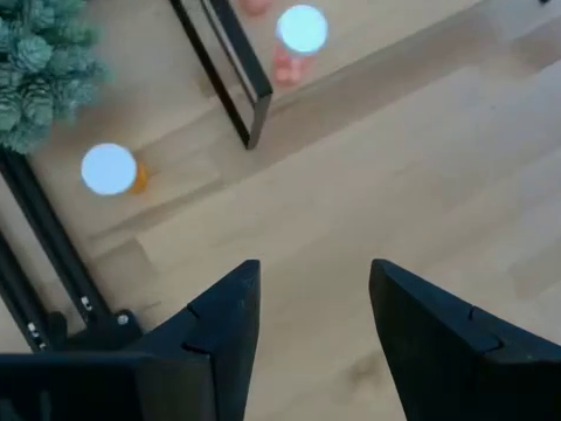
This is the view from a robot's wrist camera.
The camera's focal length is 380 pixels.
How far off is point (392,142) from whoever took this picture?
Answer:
~42.8 centimeters
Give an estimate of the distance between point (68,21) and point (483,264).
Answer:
~47.7 centimeters
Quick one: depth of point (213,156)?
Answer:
~39.9 centimeters
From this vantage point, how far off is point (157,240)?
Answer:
~39.0 centimeters
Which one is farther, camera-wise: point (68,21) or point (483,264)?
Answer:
point (483,264)
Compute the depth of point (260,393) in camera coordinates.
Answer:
~40.5 centimeters
